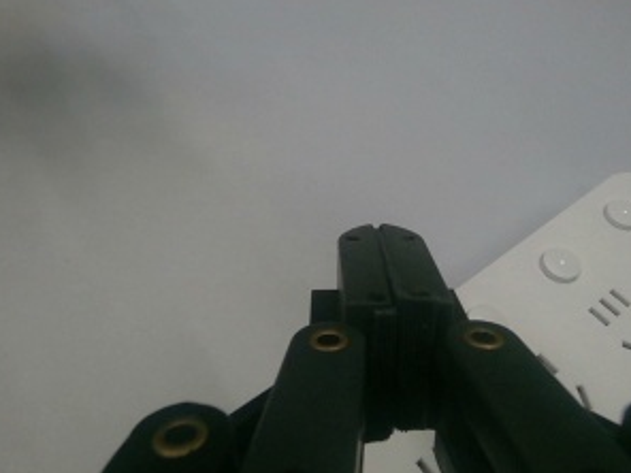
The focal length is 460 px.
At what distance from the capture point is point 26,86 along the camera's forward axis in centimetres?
28.6

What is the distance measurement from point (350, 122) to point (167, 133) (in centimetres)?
10.4

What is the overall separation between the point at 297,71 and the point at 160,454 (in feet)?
0.907

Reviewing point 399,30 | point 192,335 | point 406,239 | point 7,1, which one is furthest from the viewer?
point 7,1

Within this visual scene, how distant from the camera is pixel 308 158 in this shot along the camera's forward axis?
9.79 inches

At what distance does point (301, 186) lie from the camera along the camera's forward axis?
0.237 meters

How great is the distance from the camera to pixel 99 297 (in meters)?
0.199

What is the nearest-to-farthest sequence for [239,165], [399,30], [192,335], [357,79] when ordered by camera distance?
1. [192,335]
2. [239,165]
3. [357,79]
4. [399,30]

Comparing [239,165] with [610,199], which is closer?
[610,199]

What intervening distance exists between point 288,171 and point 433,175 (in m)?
0.076

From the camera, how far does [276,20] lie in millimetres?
331

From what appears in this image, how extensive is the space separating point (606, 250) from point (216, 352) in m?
0.159

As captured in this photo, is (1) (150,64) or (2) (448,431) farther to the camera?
(1) (150,64)

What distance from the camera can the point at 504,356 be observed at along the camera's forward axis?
0.063 m

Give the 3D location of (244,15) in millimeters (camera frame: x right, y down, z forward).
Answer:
(-52, -160, 335)

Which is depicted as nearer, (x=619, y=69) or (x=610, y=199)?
(x=610, y=199)

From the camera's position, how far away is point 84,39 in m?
0.317

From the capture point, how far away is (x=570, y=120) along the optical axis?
0.268 m

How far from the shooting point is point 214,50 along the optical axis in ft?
1.016

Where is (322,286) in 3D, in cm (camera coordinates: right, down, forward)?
(0.3, 2.2, 20.2)

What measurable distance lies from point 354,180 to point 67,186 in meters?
0.147

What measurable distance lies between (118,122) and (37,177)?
0.053 meters

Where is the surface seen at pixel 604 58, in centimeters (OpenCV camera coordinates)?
(19.4, -12.0, 30.5)
